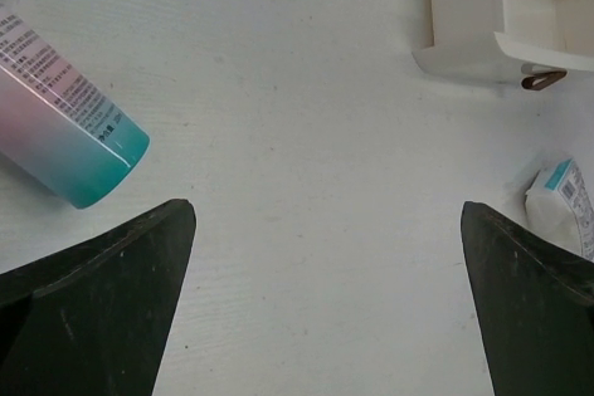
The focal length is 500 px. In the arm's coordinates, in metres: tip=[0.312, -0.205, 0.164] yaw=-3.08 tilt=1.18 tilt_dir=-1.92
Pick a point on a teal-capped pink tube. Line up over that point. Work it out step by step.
Teal-capped pink tube: at (18, 94)
Where the gripper would land: (139, 214)
Gap right in the picture ≈ -0.064 m
Gap up in the picture ≈ 0.044 m
Picture right, in the arm's axes = (cos(yaw), sin(yaw)) = (cos(-3.08), sin(-3.08)) = (-0.998, -0.062)
Picture up, in the arm's axes = (-sin(yaw), cos(yaw)) = (0.062, -0.998)
Move = gap right × picture right + gap up × picture up = -0.064 × (-0.998, -0.062) + 0.044 × (0.062, -0.998) = (0.067, -0.040) m
Goal = tip + move = (0.312, -0.205) + (0.067, -0.040) = (0.379, -0.245) m
Length of the move = √(0.067² + (-0.040)²) = 0.078 m
Lined up already (within 0.02 m)? 0.078 ≥ 0.02, so no
